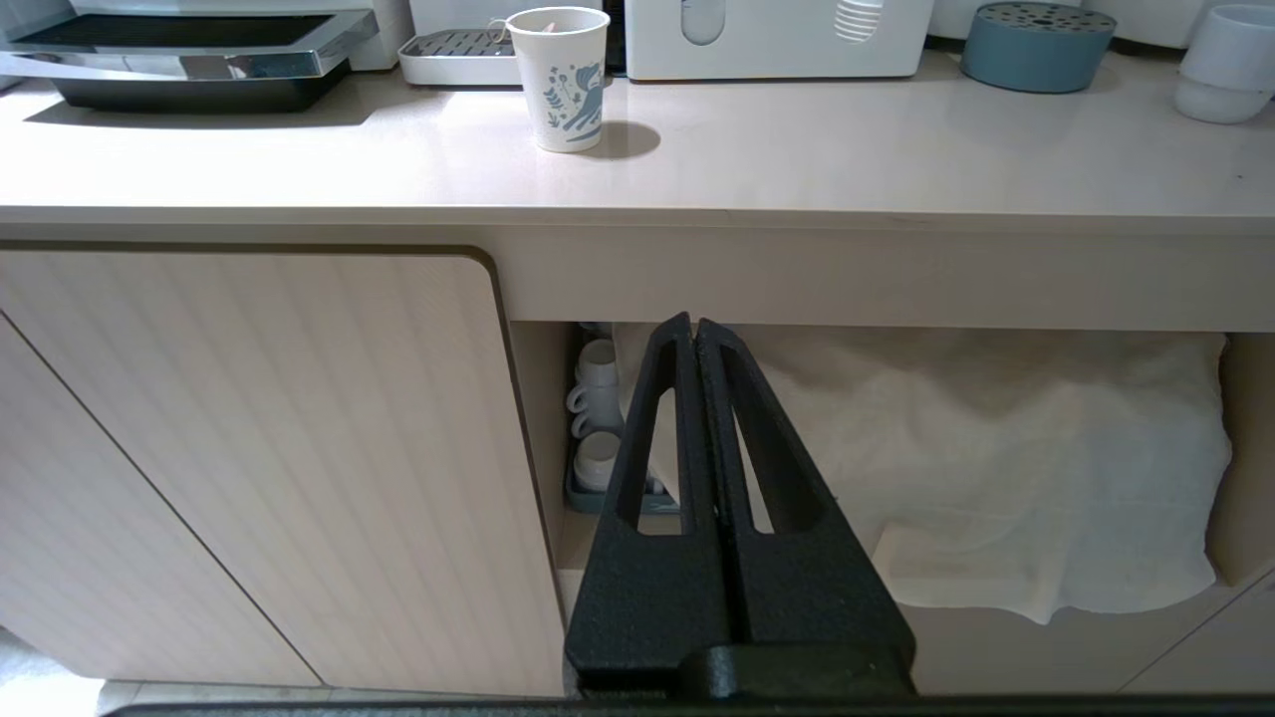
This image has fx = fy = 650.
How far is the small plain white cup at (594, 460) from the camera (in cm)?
82.9
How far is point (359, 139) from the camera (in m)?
0.530
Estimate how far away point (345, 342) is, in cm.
51.9
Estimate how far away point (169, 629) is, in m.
0.908
